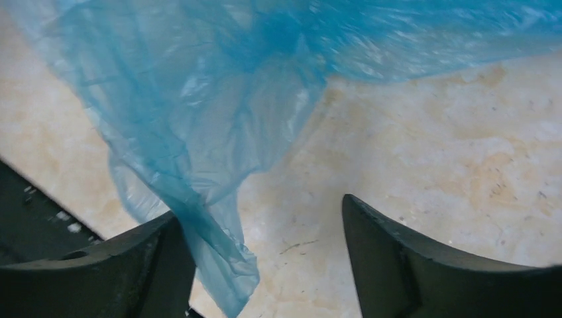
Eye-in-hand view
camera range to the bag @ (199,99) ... 24.1 cm
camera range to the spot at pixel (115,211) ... 25.5 cm
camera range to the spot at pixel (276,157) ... 22.8 cm
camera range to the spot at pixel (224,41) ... 23.5 cm
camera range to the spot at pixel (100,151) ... 25.9 cm
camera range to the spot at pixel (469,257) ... 7.4 cm
